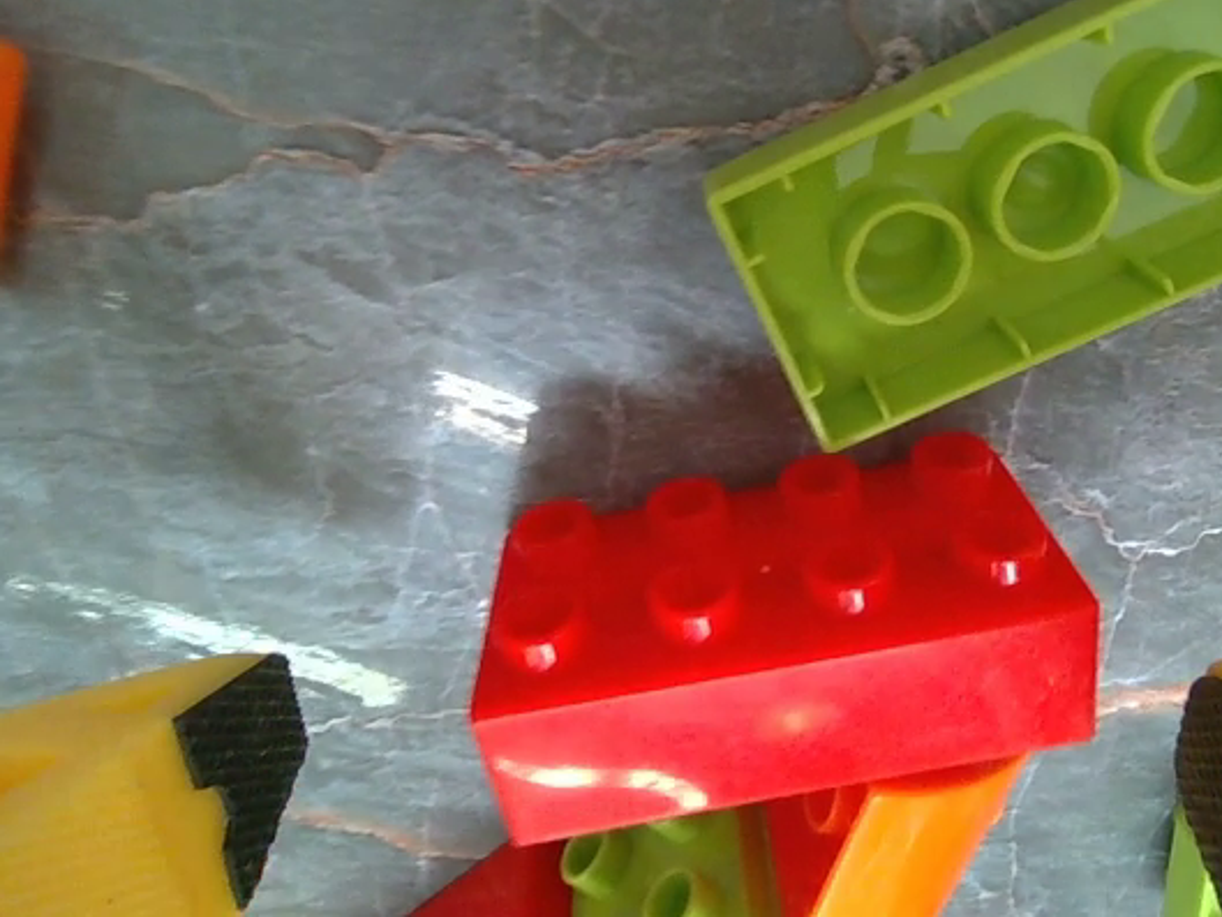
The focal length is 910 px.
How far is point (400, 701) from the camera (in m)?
0.126
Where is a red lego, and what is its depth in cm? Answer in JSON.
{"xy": [835, 627], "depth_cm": 9.1}
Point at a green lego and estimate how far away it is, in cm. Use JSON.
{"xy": [1179, 130], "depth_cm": 9.3}
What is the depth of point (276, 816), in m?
0.091
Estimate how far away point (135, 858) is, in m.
0.069
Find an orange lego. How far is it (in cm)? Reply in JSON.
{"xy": [869, 848], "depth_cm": 10.1}
